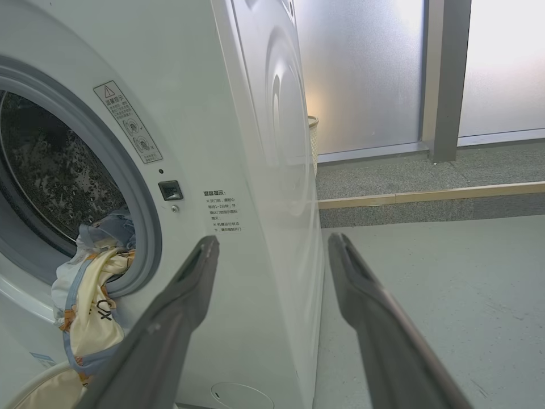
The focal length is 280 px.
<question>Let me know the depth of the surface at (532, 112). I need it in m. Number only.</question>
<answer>1.016</answer>
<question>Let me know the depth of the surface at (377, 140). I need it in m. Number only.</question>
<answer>1.189</answer>
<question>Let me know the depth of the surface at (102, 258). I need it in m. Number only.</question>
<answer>0.426</answer>
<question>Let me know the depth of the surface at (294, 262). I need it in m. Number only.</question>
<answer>0.415</answer>
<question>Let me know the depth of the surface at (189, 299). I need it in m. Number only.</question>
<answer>0.079</answer>
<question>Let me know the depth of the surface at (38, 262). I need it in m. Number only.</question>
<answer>0.438</answer>
